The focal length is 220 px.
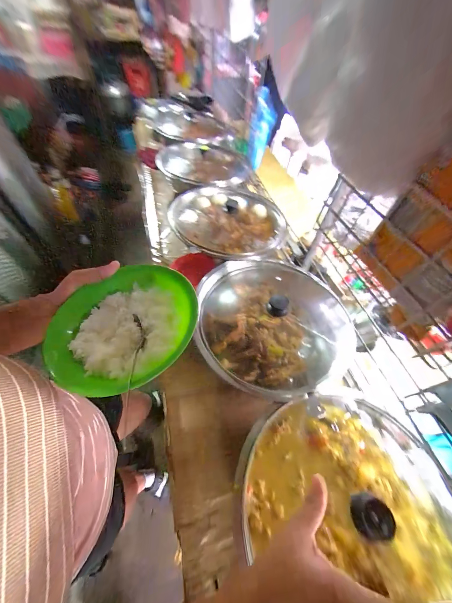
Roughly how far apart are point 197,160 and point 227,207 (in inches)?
15.91

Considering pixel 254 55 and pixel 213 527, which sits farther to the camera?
pixel 254 55

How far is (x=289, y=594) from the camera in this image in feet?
0.61

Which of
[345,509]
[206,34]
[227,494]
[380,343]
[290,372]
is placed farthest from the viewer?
[206,34]

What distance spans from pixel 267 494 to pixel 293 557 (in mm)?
147

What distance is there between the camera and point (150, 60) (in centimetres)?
171.6

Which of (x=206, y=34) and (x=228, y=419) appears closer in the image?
(x=228, y=419)

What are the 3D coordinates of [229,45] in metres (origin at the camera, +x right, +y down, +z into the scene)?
(0.015, -1.242, 1.074)

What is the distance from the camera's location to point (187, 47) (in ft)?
3.83

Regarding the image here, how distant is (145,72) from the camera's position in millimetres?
1872

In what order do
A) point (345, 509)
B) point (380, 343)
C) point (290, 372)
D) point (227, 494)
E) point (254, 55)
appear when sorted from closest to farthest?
point (345, 509), point (227, 494), point (290, 372), point (380, 343), point (254, 55)

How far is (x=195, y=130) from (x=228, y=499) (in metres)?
1.26

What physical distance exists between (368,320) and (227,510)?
60.5 cm

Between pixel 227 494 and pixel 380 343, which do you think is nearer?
pixel 227 494

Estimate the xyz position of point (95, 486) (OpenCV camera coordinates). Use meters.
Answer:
(-0.160, 0.227, 0.270)

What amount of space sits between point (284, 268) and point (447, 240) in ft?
1.36

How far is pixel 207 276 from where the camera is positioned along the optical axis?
0.50m

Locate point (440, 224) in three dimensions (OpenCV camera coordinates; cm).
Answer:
(14.8, -5.3, 15.2)

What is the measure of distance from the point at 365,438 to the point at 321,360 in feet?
0.46

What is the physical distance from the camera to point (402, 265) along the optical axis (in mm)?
183

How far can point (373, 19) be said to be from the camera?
7.04 inches

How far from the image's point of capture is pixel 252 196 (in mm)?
689

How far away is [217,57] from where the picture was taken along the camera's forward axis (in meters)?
1.21
